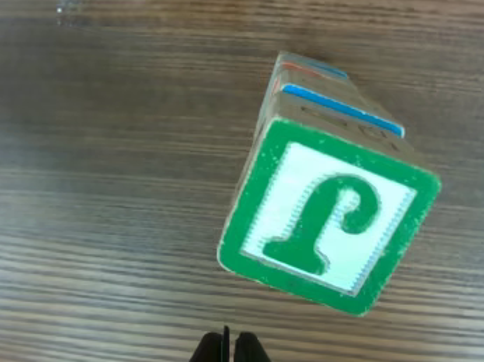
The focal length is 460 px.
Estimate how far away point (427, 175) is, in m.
0.072
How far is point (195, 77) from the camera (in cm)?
22.0
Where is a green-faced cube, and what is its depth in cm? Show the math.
Pixel: (339, 187)
Edges: (249, 158), (423, 218)
Size in the image = sqrt((423 - 249)^2 + (218 - 158)^2) = 184 px
Physical size: about 3.0 cm
Distance from the camera = focal length * physical size / size in the image = 460 * 3.0 / 184 = 7.5 cm
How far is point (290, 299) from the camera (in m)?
0.258
